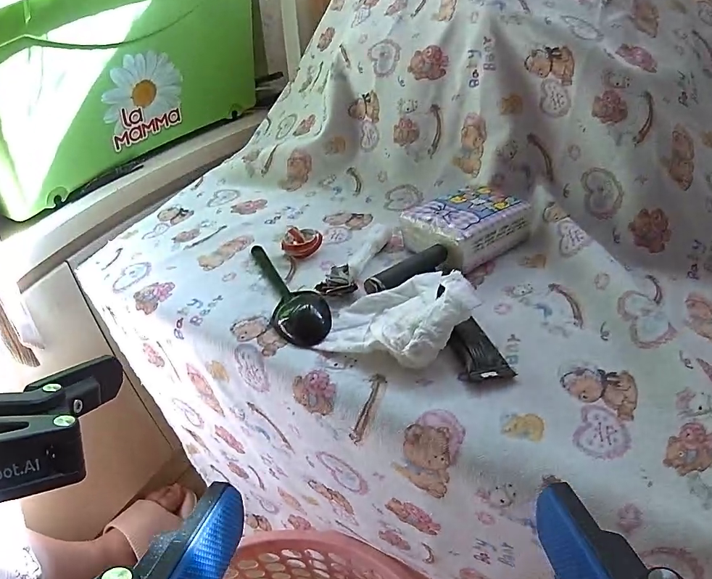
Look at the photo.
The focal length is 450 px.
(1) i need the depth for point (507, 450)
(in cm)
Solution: roughly 15.3 cm
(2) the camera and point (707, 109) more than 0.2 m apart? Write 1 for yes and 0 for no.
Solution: 1
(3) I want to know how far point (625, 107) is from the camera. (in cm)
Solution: roughly 24.0 cm
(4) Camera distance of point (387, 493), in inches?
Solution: roughly 8.1 in
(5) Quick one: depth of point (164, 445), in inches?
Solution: roughly 22.8 in
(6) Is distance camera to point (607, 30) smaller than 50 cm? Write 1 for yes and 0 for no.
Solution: 1
